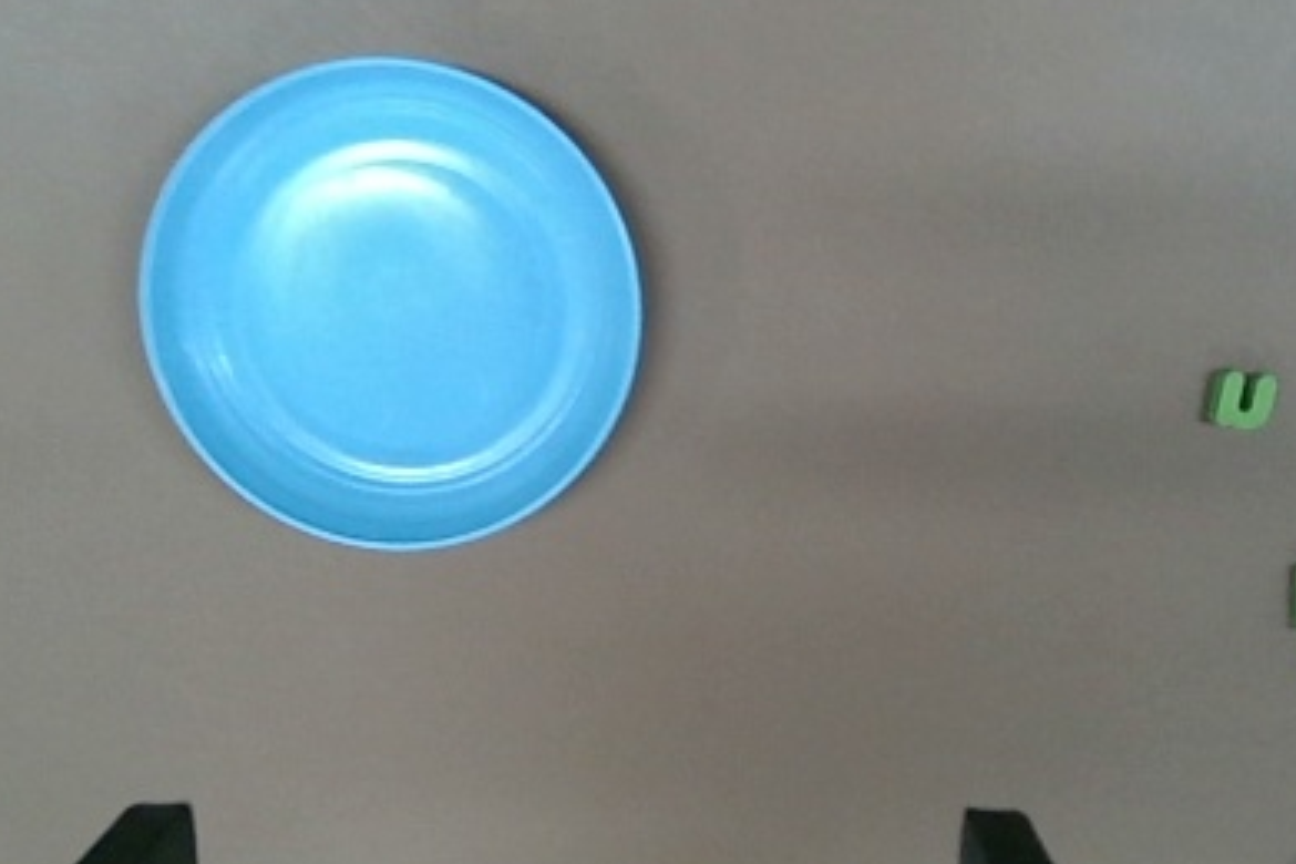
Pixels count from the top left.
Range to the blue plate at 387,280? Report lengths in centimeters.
53.3

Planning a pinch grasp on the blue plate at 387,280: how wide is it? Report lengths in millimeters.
200

